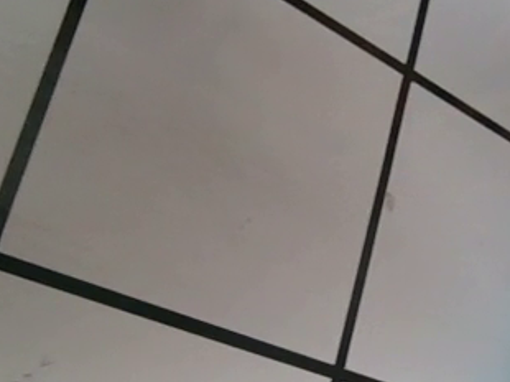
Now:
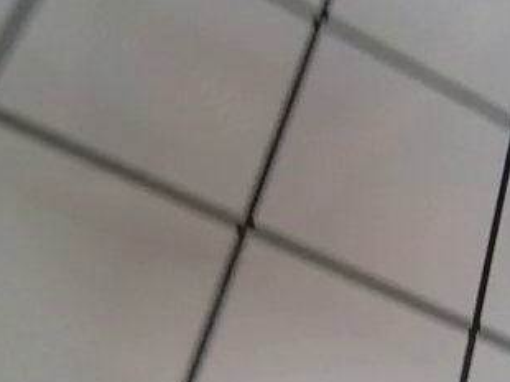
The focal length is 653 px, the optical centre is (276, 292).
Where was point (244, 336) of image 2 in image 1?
[120, 41]
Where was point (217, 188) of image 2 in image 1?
out of view
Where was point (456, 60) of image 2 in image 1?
out of view
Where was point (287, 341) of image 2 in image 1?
[179, 55]
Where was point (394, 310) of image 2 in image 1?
[315, 34]
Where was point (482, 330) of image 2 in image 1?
[418, 74]
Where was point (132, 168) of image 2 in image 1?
out of view
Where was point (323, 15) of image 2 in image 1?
out of view
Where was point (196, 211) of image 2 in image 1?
out of view
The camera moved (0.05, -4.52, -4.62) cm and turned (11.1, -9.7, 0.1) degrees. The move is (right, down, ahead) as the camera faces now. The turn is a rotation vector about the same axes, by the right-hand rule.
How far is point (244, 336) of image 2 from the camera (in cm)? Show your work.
Same point in image 1: (120, 41)
Lens distortion: small
With the camera's turn undone = (120, 41) rotated by (-11.1, 9.7, -0.1) degrees = (238, 182)
Shift in y = 182 − 336 = -154 px
Pixels from centre = 182 − 292 = -110 px
Depth = (focal length × move down − pixels from centre × move ahead) ÷ shift = (653 × (-4.52) − (-110) × (-4.62)) ÷ (-154) = (-2951.56 − 508.2) ÷ (-154) = -3459.76 ÷ (-154) = 22.5 cm
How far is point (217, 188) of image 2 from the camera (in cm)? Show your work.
Same point in image 1: out of view, so can't triangulate
Depth ≈ 23.3 cm
